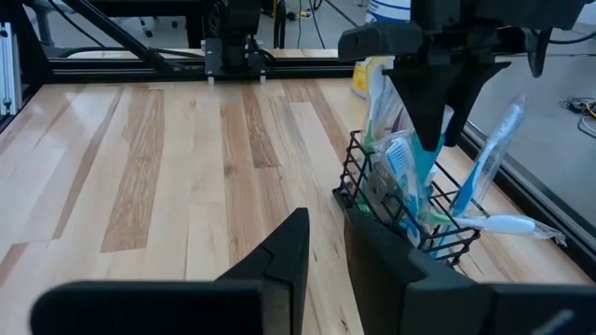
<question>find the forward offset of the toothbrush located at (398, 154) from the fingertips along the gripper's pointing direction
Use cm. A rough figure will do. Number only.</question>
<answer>11</answer>
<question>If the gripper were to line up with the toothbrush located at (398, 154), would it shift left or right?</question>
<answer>right</answer>
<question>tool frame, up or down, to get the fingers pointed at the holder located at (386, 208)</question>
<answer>down</answer>
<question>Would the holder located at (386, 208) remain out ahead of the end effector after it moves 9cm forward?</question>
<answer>yep</answer>
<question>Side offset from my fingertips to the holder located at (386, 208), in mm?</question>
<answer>75 right</answer>
